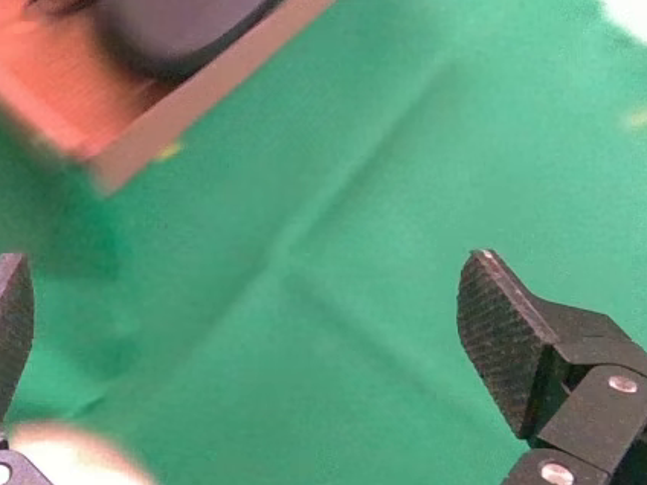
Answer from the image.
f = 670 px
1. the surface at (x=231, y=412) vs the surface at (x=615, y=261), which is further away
The surface at (x=615, y=261).
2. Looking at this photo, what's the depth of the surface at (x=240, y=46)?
Approximately 32.4 centimeters.
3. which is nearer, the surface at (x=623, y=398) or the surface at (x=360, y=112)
The surface at (x=623, y=398).
